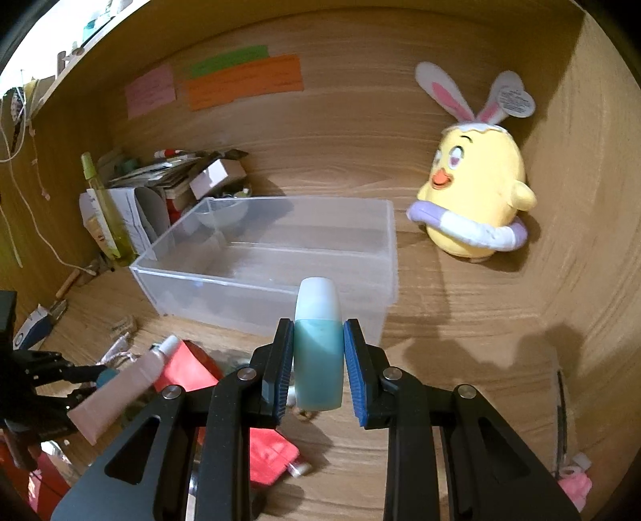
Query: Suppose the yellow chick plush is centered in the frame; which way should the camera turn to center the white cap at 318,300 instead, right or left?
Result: left
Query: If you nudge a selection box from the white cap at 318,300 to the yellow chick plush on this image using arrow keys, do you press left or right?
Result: right
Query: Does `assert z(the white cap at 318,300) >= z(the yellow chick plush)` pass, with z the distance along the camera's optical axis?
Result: no
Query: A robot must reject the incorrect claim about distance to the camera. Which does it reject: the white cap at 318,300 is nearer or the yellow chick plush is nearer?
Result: the yellow chick plush is nearer
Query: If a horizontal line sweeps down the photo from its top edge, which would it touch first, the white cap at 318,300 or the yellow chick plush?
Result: the yellow chick plush
